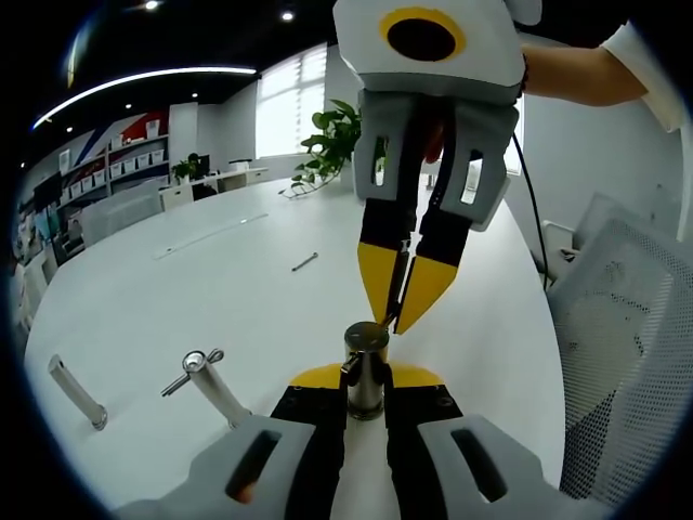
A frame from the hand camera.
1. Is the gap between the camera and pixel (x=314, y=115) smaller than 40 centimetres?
no
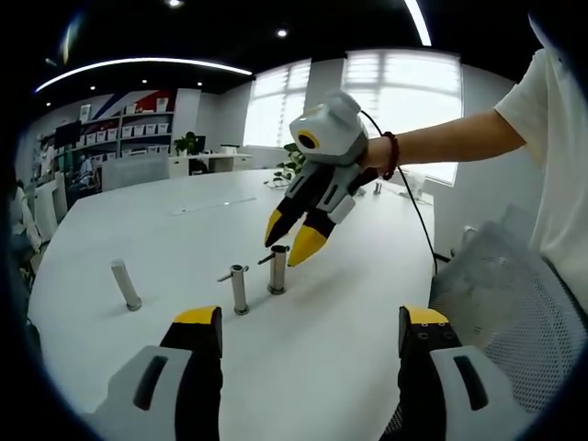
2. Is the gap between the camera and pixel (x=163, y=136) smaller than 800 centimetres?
yes
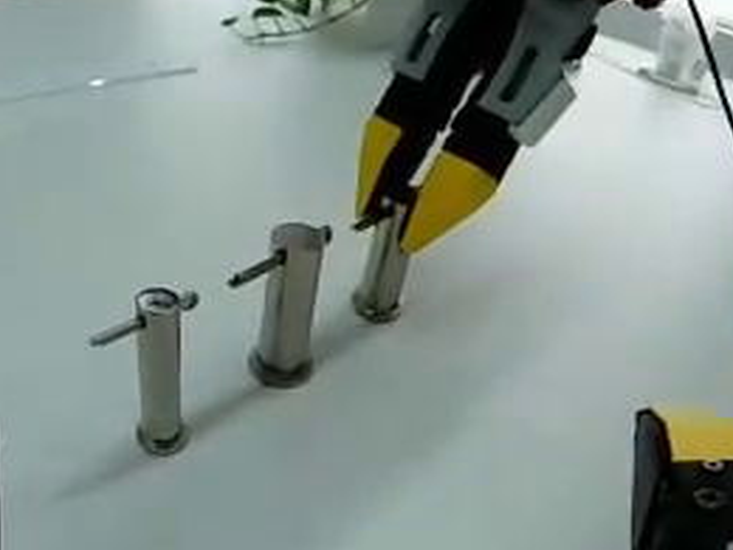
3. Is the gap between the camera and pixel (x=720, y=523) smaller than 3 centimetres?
no
